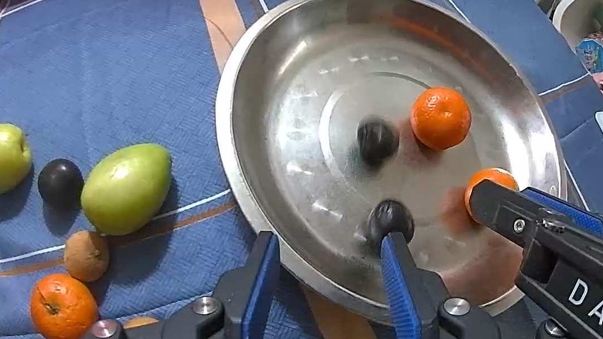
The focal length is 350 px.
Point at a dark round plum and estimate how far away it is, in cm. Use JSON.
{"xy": [378, 138], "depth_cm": 19.4}
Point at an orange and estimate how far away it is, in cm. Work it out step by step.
Location: (440, 113)
Edge pixels: (440, 87), (440, 150)
Size in pixels = 150 - 87 = 63 px
Physical size ≈ 3.9 cm
Depth = focal length * physical size / size in pixels = 350 * 3.9 / 63 = 21.7 cm
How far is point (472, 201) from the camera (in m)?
0.146
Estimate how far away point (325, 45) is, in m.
0.234
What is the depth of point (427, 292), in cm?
8.3
